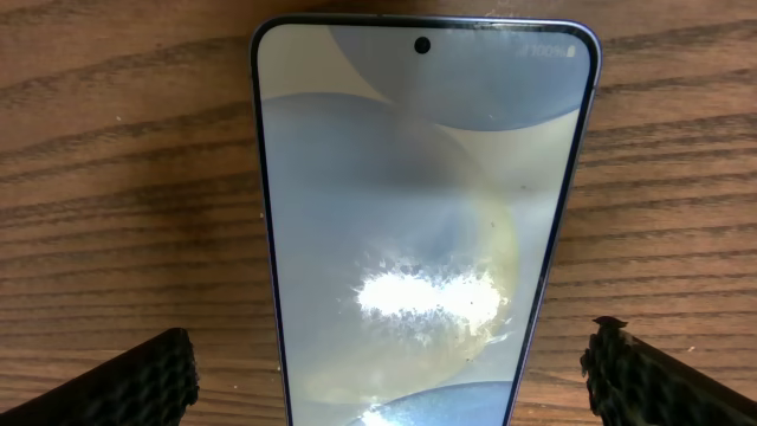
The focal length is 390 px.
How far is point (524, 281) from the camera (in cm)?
10.2
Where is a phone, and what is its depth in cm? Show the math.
Position in the image: (413, 213)
Endpoints: (266, 220), (561, 220)
Size in pixels = 561 - 266 = 295 px
Actual size ≈ 7.4 cm
Distance = focal length × actual size / size in pixels = 390 × 7.4 / 295 = 9.8 cm
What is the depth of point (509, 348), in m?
0.113
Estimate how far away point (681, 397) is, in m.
0.068
